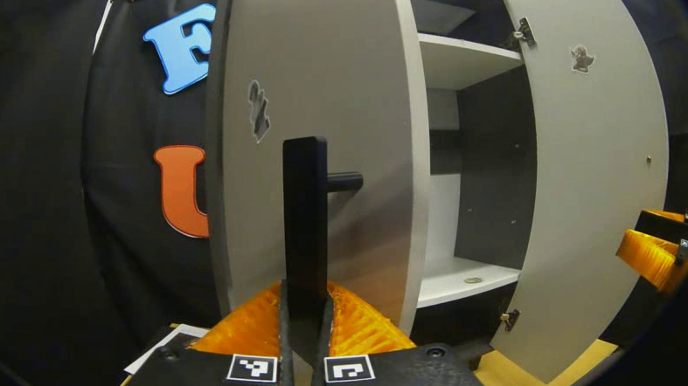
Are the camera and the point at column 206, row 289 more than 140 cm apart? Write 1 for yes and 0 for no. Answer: 0
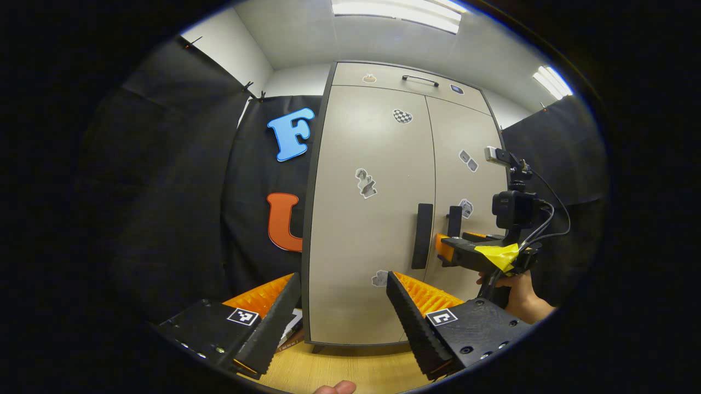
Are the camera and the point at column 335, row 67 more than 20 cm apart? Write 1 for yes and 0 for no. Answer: 1
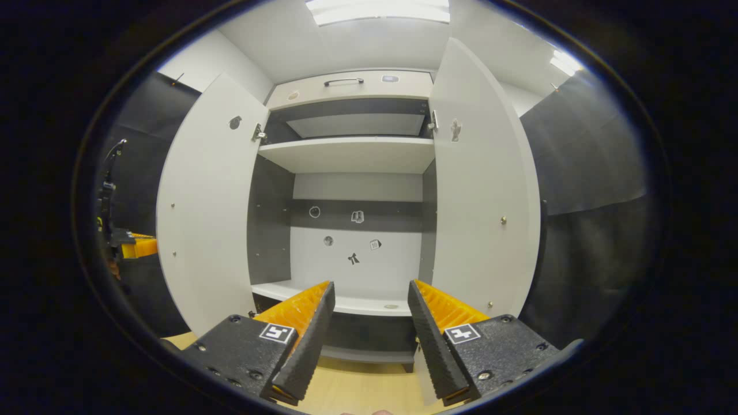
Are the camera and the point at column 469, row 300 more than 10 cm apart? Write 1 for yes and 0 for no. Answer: 1
